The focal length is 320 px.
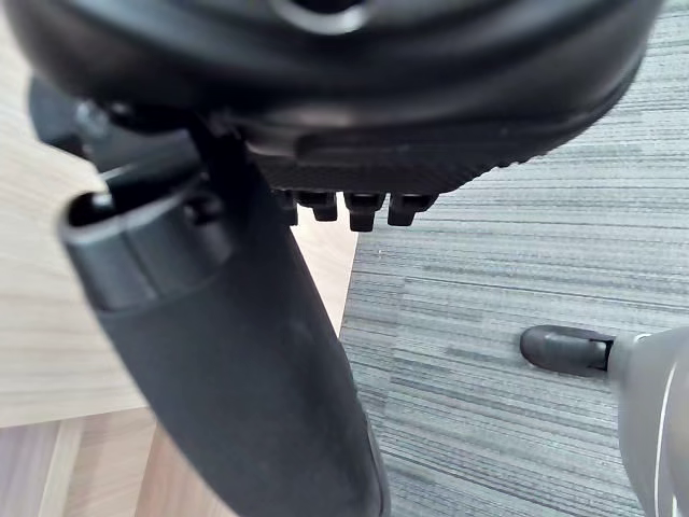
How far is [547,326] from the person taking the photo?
520 millimetres

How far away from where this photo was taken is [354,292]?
0.676 m

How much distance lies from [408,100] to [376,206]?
71 mm

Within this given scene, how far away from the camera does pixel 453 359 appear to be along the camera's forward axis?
57.1cm

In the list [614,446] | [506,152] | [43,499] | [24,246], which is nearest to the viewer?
[506,152]

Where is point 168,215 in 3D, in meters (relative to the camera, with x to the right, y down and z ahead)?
(-0.028, -0.007, 0.050)

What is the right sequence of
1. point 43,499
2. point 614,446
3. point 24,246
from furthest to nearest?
point 614,446 > point 43,499 > point 24,246

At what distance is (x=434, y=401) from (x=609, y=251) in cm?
37.3

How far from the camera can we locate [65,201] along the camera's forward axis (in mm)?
217

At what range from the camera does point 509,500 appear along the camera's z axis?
497 mm

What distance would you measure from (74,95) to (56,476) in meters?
0.345

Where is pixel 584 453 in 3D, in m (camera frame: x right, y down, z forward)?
(0.341, 0.285, 0.474)

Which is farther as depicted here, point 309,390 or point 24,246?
point 24,246

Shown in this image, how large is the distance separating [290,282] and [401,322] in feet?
1.887

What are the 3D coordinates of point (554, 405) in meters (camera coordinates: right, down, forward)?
(0.313, 0.224, 0.500)

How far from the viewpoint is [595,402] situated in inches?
18.94

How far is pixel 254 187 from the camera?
62 mm

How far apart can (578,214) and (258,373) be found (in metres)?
0.623

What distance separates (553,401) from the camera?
0.502 metres

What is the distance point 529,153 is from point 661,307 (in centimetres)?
59.4

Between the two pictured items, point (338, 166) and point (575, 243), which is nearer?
point (338, 166)

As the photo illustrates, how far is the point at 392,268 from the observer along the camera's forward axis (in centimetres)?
65.3

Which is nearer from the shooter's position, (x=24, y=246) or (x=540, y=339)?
(x=24, y=246)
